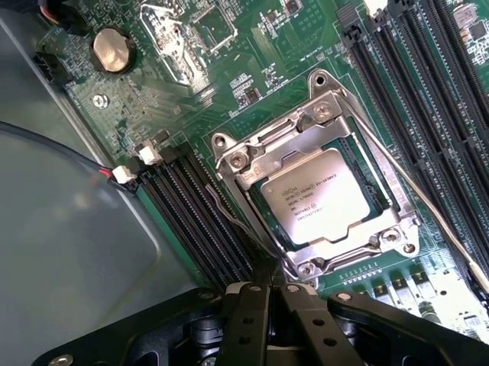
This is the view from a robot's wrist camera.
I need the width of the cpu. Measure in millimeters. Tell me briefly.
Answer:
That'd be about 43 millimetres.
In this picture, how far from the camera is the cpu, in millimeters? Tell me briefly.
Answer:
The depth is 146 millimetres.
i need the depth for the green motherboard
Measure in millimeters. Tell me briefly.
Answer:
144 millimetres or so.
